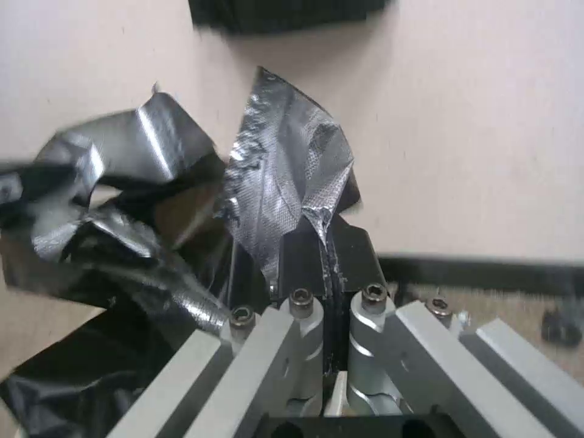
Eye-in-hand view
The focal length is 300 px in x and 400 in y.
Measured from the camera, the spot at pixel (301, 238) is 13.3 cm away.
